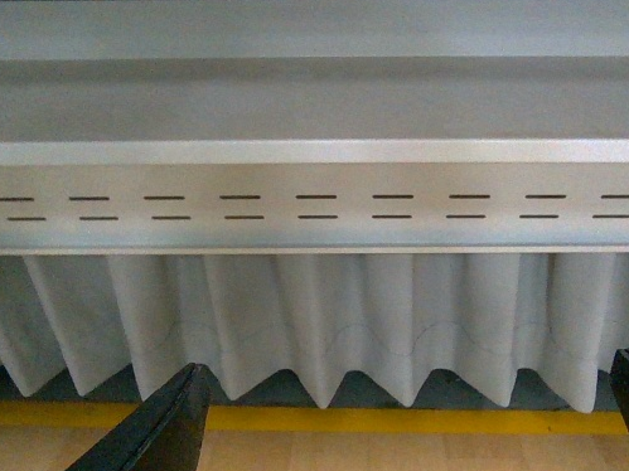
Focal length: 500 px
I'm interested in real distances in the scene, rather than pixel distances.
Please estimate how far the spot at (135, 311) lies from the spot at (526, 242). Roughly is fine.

The real-world distance between the spot at (135, 311) and the spot at (526, 242) is approximately 55cm.

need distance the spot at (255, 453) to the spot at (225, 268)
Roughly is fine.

Going straight from the spot at (255, 453) to the spot at (225, 268) covers 28cm.

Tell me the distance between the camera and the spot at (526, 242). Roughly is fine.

The spot at (526, 242) lies at roughly 63cm from the camera.

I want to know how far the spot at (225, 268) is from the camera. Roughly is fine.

The camera is separated from the spot at (225, 268) by 72cm.

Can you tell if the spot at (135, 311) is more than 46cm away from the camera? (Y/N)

Y

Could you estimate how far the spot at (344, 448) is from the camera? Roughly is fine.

The spot at (344, 448) has a depth from the camera of 73cm.

